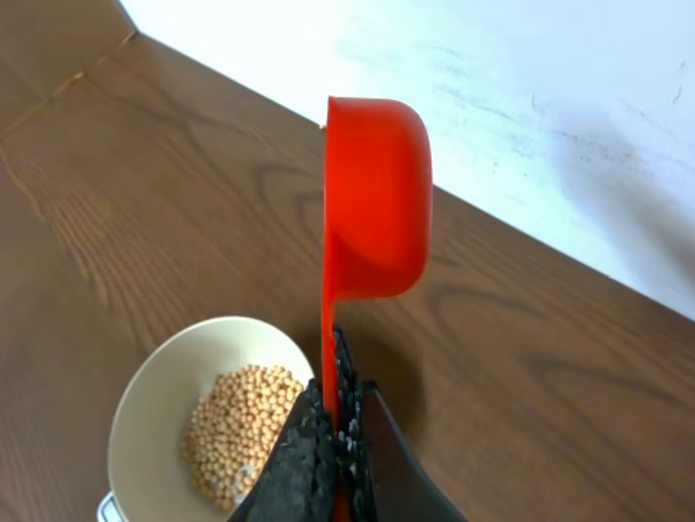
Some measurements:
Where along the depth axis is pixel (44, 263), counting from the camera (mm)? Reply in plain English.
The camera depth at pixel (44, 263) is 614 millimeters.
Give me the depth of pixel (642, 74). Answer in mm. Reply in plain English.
The camera sees pixel (642, 74) at a depth of 261 millimeters.
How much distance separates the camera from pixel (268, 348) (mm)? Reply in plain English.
From where the picture was taken, pixel (268, 348) is about 390 millimeters away.
